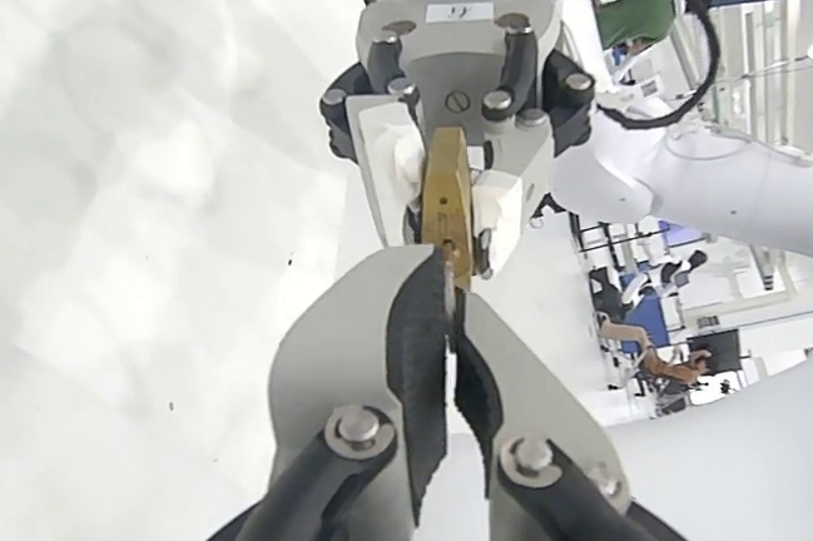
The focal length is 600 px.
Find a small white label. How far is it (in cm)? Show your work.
Pixel: (475, 11)
Opposite edges: (426, 12), (494, 12)
Span in pixels = 494 − 426 = 68 px
True span ≈ 2.4 cm
Distance from the camera = focal length × true span ÷ span in pixels = 600 × 2.4 ÷ 68 = 21.2 cm
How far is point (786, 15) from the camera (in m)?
5.278
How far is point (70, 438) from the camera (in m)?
0.230
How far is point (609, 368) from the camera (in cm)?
577.9
